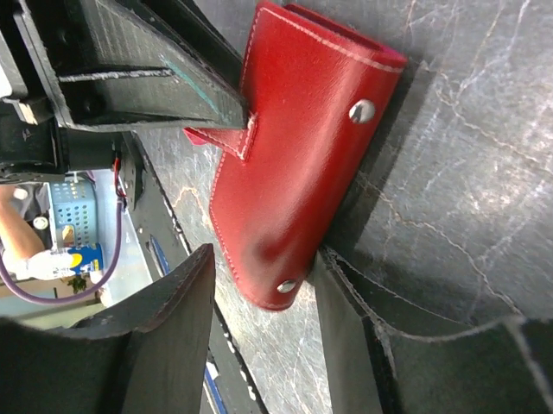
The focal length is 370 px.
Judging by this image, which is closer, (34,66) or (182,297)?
(182,297)

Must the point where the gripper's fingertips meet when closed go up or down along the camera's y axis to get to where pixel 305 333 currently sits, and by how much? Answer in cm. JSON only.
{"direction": "down", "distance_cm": 4.1}

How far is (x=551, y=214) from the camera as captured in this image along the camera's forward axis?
0.273 ft

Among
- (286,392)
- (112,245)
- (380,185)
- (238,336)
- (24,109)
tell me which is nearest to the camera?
(380,185)

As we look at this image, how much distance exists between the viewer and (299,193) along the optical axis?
125mm

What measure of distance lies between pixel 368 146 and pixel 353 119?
0.022m

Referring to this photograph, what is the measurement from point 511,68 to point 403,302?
6.0 centimetres

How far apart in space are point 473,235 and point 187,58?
12.0 centimetres

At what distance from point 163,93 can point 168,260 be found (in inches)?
9.16

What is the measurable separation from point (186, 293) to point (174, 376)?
0.78 inches

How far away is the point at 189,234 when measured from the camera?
0.975ft

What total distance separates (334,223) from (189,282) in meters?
0.066

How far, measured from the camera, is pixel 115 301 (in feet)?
2.388

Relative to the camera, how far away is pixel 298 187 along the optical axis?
12.5 centimetres

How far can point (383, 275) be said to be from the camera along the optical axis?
12.6cm

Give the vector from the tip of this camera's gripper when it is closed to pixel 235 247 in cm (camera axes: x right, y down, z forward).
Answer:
(-1.3, 0.1, 1.3)

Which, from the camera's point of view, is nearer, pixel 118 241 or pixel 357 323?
pixel 357 323

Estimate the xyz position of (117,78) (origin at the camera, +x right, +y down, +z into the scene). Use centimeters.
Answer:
(-7.0, -5.6, 16.2)

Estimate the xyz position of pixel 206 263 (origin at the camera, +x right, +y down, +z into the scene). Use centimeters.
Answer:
(-2.2, 1.8, 11.8)

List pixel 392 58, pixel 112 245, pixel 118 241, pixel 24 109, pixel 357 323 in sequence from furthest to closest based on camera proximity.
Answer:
pixel 112 245
pixel 118 241
pixel 24 109
pixel 392 58
pixel 357 323

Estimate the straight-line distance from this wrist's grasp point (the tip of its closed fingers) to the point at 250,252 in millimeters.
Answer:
7

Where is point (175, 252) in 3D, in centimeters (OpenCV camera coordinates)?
(-9.1, 4.1, 33.6)

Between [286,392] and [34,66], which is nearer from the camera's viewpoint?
[34,66]

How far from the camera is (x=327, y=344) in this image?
0.113 metres

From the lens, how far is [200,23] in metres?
0.162

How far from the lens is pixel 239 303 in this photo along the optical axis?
0.230 m

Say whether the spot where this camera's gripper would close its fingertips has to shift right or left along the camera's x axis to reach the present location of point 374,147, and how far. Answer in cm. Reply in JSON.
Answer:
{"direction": "right", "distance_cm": 3.7}
